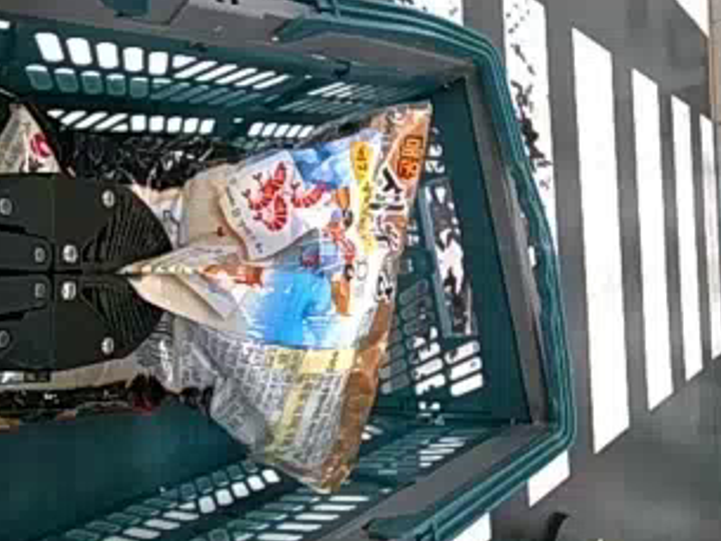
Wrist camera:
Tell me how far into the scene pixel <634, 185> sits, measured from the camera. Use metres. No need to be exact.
It's roughly 3.4 m from the lens.
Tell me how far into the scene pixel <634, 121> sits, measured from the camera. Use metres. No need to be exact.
It's roughly 3.4 m from the lens.
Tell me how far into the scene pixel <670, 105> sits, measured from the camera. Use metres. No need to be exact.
It's roughly 4.0 m from the lens.
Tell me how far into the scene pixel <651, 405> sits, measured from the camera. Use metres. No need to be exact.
It's roughly 3.5 m from the lens.
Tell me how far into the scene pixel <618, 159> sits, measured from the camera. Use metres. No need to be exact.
It's roughly 3.2 m from the lens.
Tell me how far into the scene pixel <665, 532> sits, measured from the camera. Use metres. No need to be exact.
It's roughly 3.7 m from the lens.
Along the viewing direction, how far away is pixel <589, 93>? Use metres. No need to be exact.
Approximately 2.9 m.
